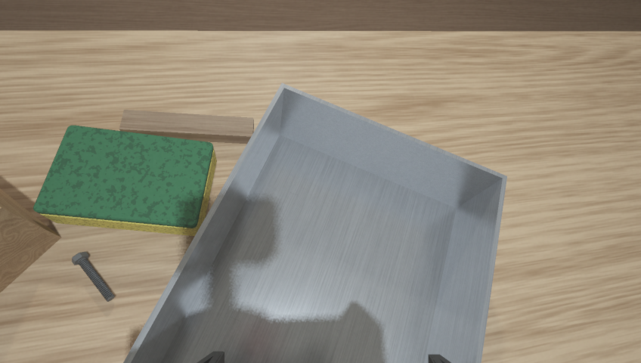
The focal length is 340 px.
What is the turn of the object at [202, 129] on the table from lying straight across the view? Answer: 2°
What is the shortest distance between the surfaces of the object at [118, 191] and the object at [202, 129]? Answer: 10 mm
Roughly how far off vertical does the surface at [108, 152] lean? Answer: 90°
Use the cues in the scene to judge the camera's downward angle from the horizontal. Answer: 64°
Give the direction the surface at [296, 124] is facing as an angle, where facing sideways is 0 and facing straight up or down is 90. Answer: 0°
